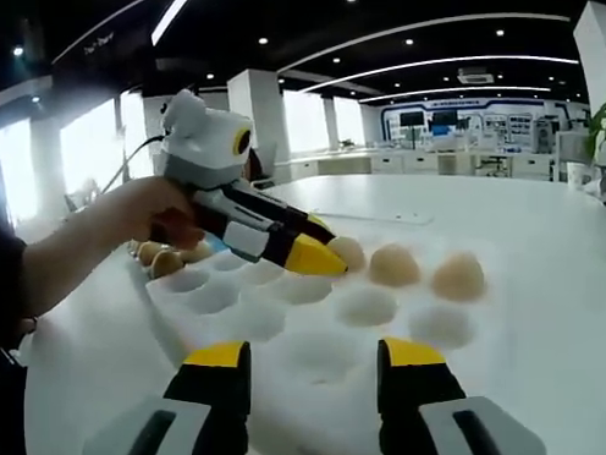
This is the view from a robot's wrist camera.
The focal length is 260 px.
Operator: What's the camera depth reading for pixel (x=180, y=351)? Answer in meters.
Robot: Approximately 0.2 m
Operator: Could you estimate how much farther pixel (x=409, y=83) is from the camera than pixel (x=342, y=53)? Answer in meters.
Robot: Approximately 1.4 m
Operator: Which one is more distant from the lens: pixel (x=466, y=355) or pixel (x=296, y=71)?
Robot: Pixel (x=296, y=71)
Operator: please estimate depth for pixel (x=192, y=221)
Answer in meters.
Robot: Approximately 0.2 m
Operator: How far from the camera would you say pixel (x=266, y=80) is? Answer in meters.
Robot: Approximately 4.1 m
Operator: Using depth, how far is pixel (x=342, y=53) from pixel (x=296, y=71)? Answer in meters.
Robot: Approximately 1.2 m
